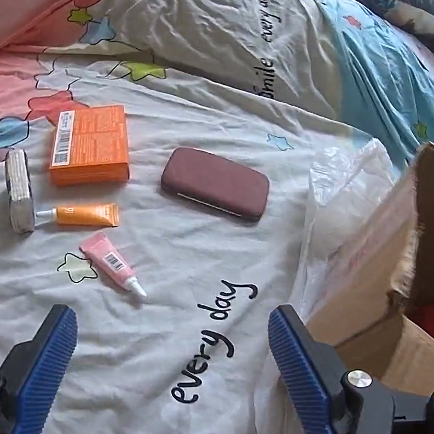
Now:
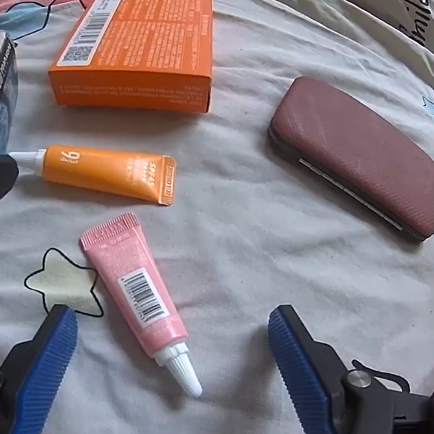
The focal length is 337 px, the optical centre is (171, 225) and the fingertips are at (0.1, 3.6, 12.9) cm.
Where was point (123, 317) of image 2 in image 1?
[106, 273]
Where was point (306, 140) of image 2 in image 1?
[179, 183]
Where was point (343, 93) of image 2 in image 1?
[202, 151]
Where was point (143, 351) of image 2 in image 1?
[118, 286]
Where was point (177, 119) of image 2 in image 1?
[115, 184]
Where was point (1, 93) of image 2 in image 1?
[29, 182]
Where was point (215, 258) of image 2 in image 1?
[142, 243]
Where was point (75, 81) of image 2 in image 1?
[62, 173]
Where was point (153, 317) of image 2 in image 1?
[120, 268]
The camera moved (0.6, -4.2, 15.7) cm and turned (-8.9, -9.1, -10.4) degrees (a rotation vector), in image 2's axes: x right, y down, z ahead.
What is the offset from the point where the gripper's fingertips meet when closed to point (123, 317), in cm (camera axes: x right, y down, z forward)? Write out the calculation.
Match in image 1: (106, 273)
Lens distortion: small
With the camera's turn undone = (106, 273) rotated by (8.9, 9.1, 10.4) degrees = (158, 213)
Parallax in y = 213 − 317 = -104 px
Pixels from centre = 213 − 225 = -12 px
Depth = (focal length × move down − pixels from centre × move ahead) ÷ parallax = (337 × (-4.2) − (-12) × 15.7) ÷ (-104) = (-1415.4 − (-188.4)) ÷ (-104) = -1227 ÷ (-104) = 11.8 cm
Right of the camera = (x − centre x) × depth ÷ focal length = (123 − 171) × 11.8 ÷ 337 = -1.7 cm
Down from the camera = (y − centre y) × depth ÷ focal length = (317 − 225) × 11.8 ÷ 337 = 3.2 cm
From the fingertips = (right, down, depth) − fingertips = (-1.7, 3.2, 11.8) − (0.1, 3.6, 12.9) = (-1.8, -0.4, -1.1) cm
If I closed now, would that point be between the fingertips? yes
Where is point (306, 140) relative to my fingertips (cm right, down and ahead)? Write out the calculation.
Match in image 1: (179, 183)
Lens distortion: too large to triangulate
Depth ≈ 14.4 cm
Right of the camera ≈ 6.3 cm
Down from the camera ≈ -4.0 cm
From the fingertips = (right, down, depth) − fingertips = (6.3, -4.0, 14.4) − (0.1, 3.6, 12.9) = (6.2, -7.6, 1.5) cm
If I closed now, would that point be between the fingertips? no
